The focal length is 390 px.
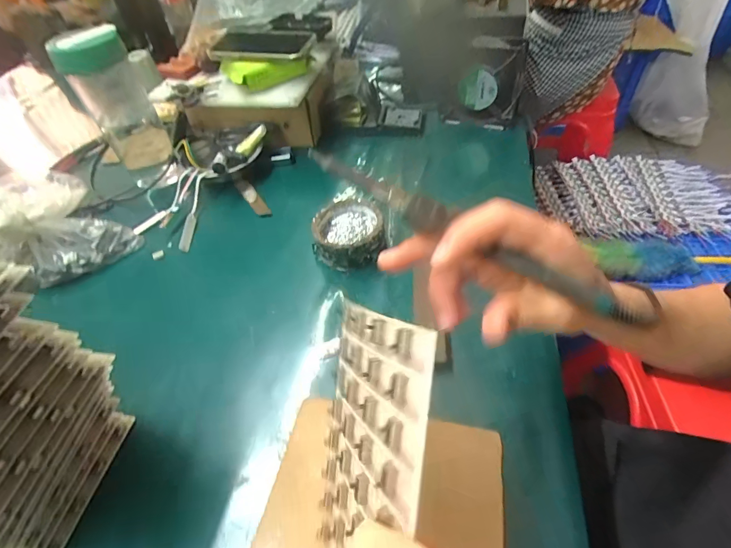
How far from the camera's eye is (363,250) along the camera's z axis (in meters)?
0.433

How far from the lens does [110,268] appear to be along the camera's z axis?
19.27 inches

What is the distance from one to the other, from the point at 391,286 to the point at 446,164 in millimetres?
252

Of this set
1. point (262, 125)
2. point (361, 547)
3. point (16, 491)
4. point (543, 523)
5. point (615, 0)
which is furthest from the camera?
point (615, 0)

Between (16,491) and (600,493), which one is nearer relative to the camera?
(16,491)

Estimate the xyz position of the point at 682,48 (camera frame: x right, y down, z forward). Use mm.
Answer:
(1272, -906, 1553)

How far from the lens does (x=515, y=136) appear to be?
0.603 metres

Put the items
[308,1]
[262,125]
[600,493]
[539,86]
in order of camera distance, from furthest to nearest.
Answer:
[539,86], [308,1], [262,125], [600,493]

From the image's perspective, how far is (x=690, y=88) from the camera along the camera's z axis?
1656 mm

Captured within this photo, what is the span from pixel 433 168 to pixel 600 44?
0.759 m

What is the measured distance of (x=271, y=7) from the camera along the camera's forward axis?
72.2 centimetres

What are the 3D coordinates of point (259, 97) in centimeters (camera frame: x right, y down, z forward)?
(-15.2, -25.4, 55.6)

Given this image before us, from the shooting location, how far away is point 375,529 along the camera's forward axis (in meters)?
0.163

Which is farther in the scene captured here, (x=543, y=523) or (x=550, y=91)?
(x=550, y=91)

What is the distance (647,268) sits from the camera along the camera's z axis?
800mm

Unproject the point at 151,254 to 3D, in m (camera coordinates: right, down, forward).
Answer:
(-0.271, -0.025, 0.492)

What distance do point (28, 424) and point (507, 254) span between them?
11.48 inches

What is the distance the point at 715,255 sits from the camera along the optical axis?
82.5cm

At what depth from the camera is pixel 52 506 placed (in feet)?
0.932

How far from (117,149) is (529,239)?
62.0cm

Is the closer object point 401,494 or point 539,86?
point 401,494

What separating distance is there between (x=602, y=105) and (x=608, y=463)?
1112 mm

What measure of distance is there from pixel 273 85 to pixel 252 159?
115 mm
